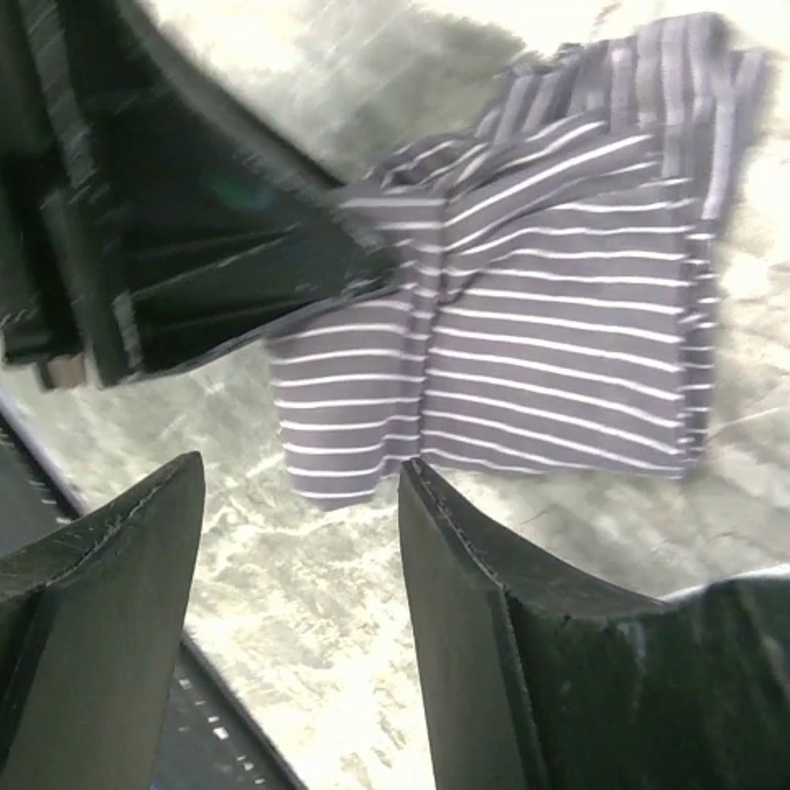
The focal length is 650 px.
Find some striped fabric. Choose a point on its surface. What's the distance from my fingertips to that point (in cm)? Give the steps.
Where the fingertips would meet: pixel (297, 471), depth ≈ 14.9 cm
Striped fabric: pixel (543, 338), depth ≈ 17.5 cm
Ahead = object depth - fingertip depth = 17.5 - 14.9 = 2.6 cm
Right of the fingertips ≈ 6.6 cm
Down from the fingertips ≈ -3.3 cm
Straight-line distance = √(ahead² + right² + down²) = √(2.6² + 6.6² + (-3.3)²) = 7.8 cm
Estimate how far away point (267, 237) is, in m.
0.153
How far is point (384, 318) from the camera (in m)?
0.182
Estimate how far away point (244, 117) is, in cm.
17.8
